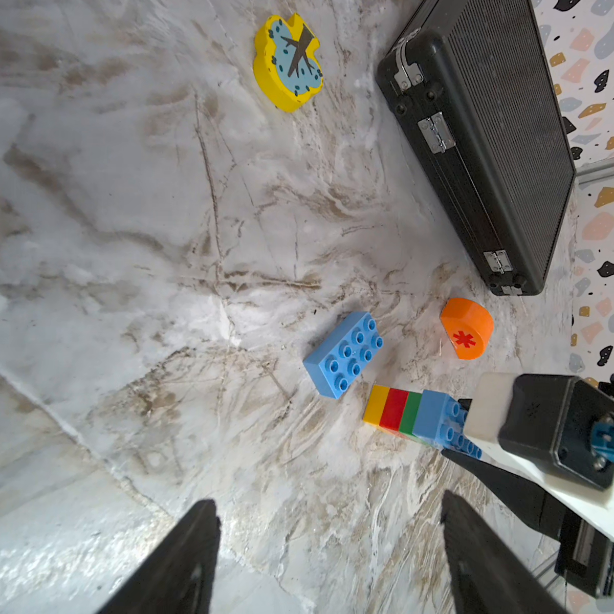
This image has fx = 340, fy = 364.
Distance of the black case at (479, 139) from the lens (centimeters)? -> roughly 30.5 cm
Verify: width of the loose blue brick at (343, 354) > 5 cm? Yes or no? -> no
How long is the loose blue brick at (343, 354) from one end to the other (centimeters)? -> roughly 6.6 cm
Where along the depth axis is the loose blue brick at (343, 354), counting from the camera (centimeters)? -> roughly 25.2 cm
From this vantage point, how far off is the red asterisk at (465, 339) (centimeters)? -> roughly 37.9 cm
